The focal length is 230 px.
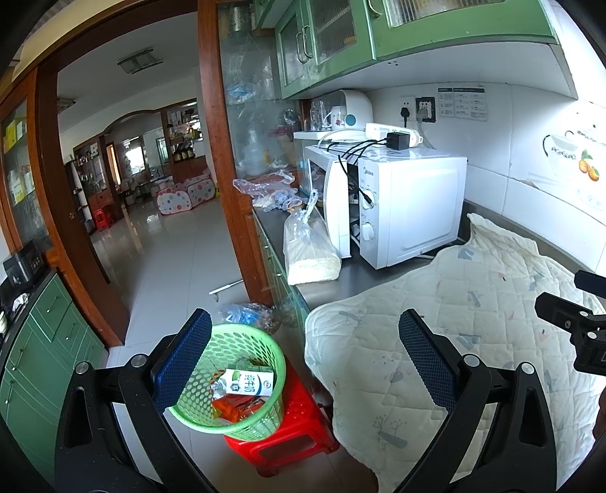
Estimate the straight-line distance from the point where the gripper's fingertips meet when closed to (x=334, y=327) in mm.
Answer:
284

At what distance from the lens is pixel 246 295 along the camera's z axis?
163.6cm

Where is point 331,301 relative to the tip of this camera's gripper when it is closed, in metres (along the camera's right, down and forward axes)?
(0.053, 0.079, 0.328)

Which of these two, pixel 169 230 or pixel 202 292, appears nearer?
pixel 202 292

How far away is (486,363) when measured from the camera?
10.07 inches

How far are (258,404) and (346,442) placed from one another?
0.869 ft

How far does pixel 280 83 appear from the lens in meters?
0.910

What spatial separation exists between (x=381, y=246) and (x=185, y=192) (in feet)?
12.631

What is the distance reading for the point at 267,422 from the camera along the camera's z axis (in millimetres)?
376

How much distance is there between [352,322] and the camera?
0.392 meters

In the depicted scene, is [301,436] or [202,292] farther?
[202,292]

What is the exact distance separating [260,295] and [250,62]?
1348 millimetres

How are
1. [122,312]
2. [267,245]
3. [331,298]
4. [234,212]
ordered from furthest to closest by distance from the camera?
[122,312]
[234,212]
[267,245]
[331,298]

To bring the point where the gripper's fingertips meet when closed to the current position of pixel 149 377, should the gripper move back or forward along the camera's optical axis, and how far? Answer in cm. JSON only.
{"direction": "back", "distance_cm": 7.0}

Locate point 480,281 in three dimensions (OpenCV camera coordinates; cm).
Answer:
(39.6, 8.3, 41.9)

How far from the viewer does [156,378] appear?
0.195ft

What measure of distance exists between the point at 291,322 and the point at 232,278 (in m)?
0.737

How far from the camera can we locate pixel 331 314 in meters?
0.414

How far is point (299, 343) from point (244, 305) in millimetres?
407

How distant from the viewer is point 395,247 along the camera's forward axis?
1.614 ft

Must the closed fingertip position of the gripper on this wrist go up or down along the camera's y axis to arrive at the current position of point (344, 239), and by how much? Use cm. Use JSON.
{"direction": "up", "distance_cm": 4.8}

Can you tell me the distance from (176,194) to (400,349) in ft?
13.382

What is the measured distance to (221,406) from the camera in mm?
402

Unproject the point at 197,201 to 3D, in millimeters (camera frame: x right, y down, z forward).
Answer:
(-1916, -769, 3778)

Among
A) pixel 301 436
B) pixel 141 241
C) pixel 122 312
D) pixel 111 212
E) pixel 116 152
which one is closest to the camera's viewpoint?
pixel 301 436

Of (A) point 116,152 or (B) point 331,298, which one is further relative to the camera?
(A) point 116,152

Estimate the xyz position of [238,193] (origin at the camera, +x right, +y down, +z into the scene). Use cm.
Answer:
(-33.5, -25.3, 110.5)
